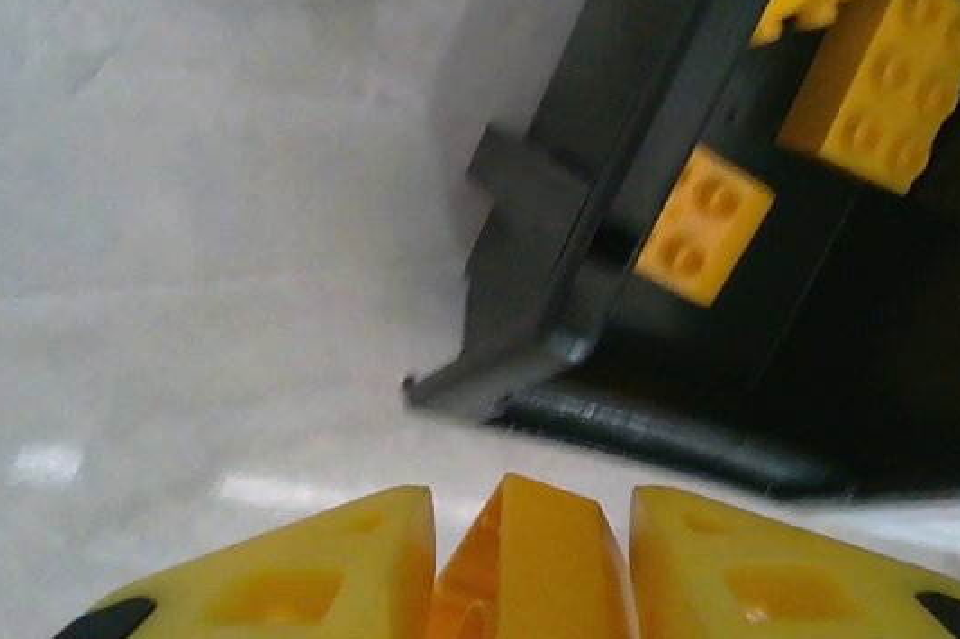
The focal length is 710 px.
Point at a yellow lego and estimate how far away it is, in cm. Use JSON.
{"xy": [874, 99], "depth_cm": 17.3}
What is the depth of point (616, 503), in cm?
21.7
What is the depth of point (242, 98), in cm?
15.3
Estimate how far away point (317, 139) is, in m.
0.16
